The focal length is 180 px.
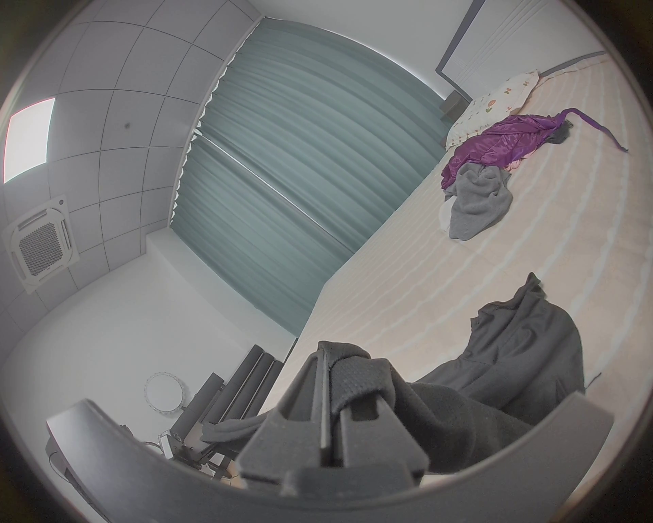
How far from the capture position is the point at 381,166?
140.9 centimetres

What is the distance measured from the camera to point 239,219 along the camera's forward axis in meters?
1.967

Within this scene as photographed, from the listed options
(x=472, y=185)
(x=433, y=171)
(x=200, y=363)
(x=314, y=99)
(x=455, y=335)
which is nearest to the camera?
(x=455, y=335)

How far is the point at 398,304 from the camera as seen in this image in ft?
1.456

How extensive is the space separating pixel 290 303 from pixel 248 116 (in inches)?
90.81

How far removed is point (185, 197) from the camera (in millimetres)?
2053

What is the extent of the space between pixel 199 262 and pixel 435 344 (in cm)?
302.6

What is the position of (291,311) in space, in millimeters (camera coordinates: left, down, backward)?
(471, 685, -2369)

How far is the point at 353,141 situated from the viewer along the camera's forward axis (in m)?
1.374

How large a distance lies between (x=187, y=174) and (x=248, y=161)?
1.122 m

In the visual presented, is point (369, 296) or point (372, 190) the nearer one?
point (369, 296)

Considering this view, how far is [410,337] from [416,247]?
0.352 m

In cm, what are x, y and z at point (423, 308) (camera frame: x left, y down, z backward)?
(-21.3, 10.3, -35.0)

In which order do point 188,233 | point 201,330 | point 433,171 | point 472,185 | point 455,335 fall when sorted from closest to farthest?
point 455,335 < point 472,185 < point 433,171 < point 201,330 < point 188,233

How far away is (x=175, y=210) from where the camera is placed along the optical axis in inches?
86.76

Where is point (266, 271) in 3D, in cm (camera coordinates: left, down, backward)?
(75.7, 12.9, -219.0)

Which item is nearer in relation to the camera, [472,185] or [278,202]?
[472,185]

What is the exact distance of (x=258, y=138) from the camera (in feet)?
5.010

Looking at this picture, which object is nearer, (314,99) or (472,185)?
(472,185)

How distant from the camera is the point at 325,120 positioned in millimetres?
1338

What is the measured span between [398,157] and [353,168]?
417 millimetres

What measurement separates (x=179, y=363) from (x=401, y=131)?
3.463m

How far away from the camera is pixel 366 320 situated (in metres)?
0.530
